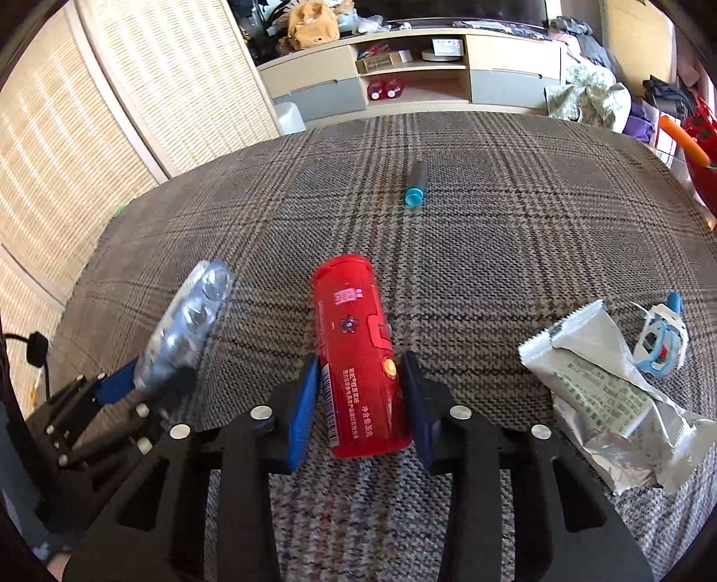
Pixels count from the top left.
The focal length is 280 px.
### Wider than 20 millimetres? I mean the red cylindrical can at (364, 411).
yes

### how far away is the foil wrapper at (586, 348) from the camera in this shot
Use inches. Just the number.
3.6

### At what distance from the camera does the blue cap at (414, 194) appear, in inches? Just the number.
7.2

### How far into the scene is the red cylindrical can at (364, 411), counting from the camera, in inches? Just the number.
3.7

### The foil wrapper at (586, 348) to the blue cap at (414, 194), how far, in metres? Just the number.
0.146

